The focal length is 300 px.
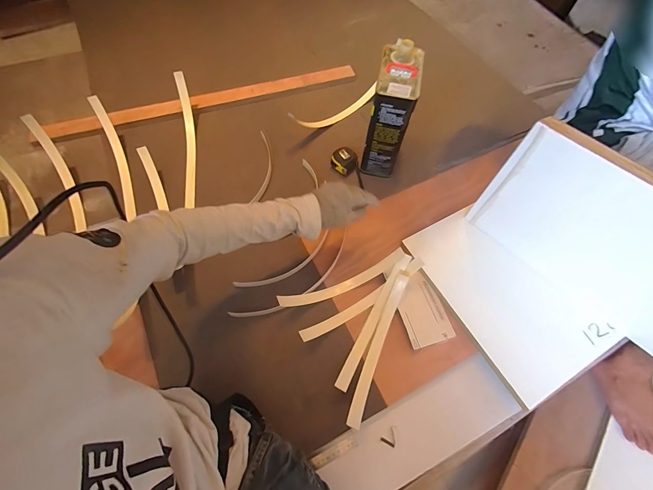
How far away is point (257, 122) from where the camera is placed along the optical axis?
82.6cm

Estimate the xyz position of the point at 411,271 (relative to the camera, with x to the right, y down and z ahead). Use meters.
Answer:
(0.178, 0.056, 0.626)

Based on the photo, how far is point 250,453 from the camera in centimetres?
41.0

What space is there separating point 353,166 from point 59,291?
2.307 feet

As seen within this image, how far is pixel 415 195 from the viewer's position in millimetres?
782

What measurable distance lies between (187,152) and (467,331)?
84.0 cm

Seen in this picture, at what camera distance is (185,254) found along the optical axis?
16.90 inches

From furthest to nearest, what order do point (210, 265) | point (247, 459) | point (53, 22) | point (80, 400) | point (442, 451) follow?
point (53, 22) → point (210, 265) → point (442, 451) → point (247, 459) → point (80, 400)

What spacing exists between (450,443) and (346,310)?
12.17 inches

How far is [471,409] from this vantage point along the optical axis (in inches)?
23.29

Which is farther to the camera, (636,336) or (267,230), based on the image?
(636,336)

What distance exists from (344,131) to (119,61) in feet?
2.989

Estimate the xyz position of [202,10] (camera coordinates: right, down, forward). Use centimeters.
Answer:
(-46.6, -87.8, 112.3)

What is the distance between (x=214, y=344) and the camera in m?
0.615

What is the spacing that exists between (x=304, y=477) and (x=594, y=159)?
0.721 metres

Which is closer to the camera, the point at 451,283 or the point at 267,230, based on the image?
the point at 267,230

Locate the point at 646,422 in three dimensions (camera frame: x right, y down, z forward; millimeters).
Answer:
(755, 418, 707)

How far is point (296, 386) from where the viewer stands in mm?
572

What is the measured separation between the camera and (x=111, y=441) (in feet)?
0.688

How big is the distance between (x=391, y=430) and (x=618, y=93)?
82.0 cm

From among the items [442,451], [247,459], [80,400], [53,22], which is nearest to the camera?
[80,400]

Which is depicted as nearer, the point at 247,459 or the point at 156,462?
the point at 156,462

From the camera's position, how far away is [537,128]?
436 millimetres
